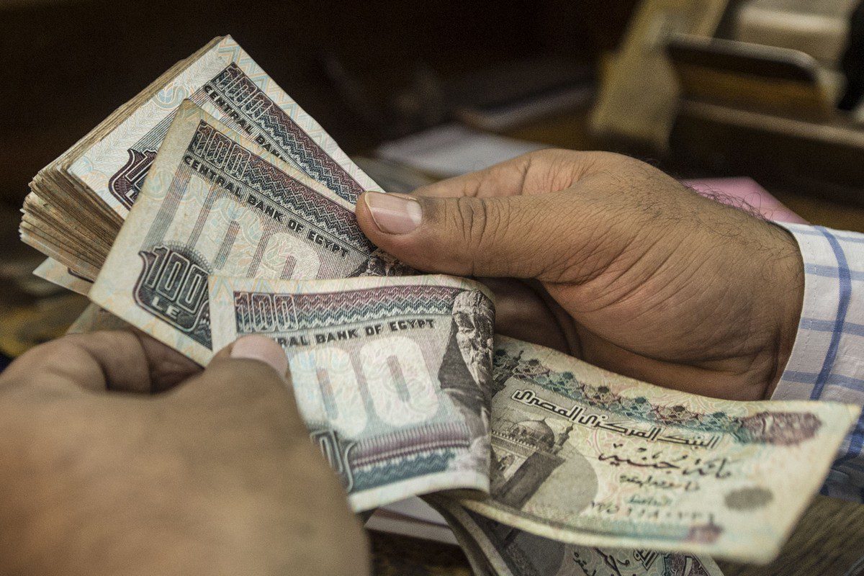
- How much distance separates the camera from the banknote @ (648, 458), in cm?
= 30.9
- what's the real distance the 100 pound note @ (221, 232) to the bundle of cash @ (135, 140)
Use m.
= 0.042
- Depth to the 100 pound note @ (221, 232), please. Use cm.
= 32.8
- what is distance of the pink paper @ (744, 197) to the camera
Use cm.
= 52.5
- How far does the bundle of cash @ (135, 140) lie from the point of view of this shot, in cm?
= 32.6
